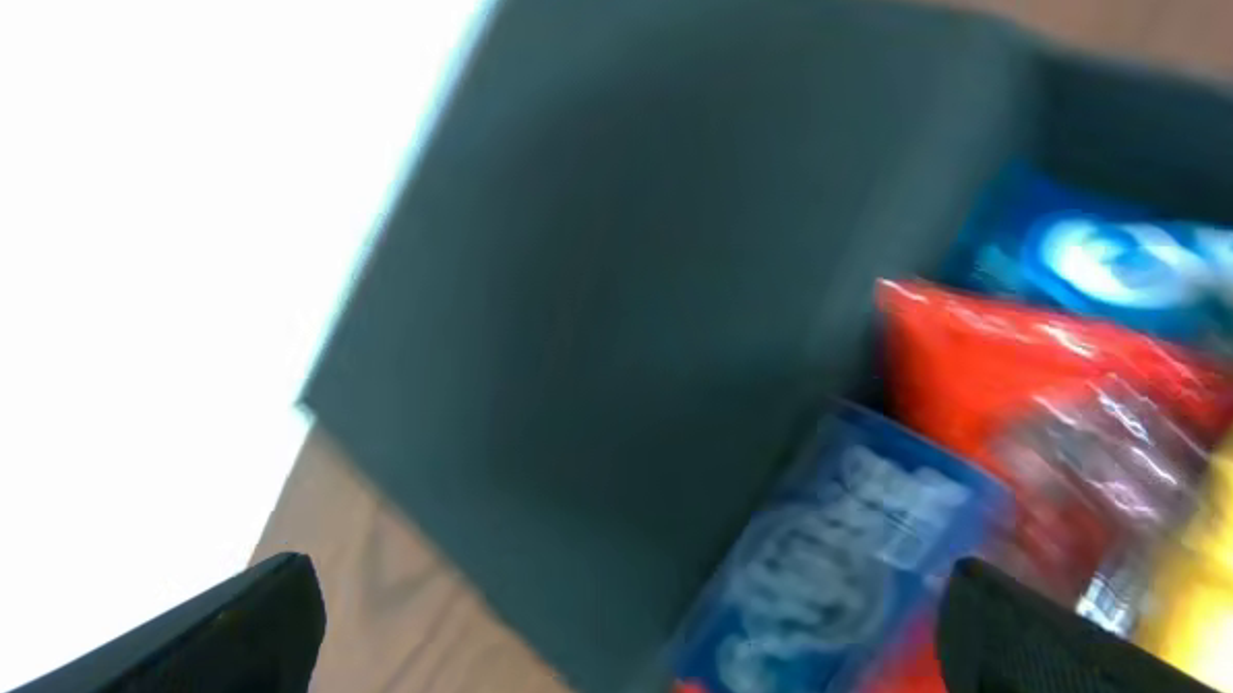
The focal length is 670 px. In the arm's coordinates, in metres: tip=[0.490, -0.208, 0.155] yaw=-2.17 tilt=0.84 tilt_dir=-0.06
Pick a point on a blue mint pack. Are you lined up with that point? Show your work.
Blue mint pack: at (882, 507)
Where the gripper would land if lowered vertically: (779, 564)
Offset right in the picture ≈ 0.024 m
Offset up in the picture ≈ 0.014 m
Picture right, in the arm's axes = (cos(yaw), sin(yaw)) = (cos(-2.17), sin(-2.17)) = (-0.564, -0.826)
Picture up, in the arm's axes = (-sin(yaw), cos(yaw)) = (0.826, -0.564)
Move = offset right * picture right + offset up * picture up = 0.024 * (-0.564, -0.826) + 0.014 * (0.826, -0.564) = (-0.002, -0.028) m
Goal = tip + move = (0.490, -0.208) + (-0.002, -0.028) = (0.488, -0.236) m
Distance to move = sqrt((-0.002)^2 + (-0.028)^2) = 0.028 m
Lined up (within 0.02 m)? 0.028 >= 0.02, so no
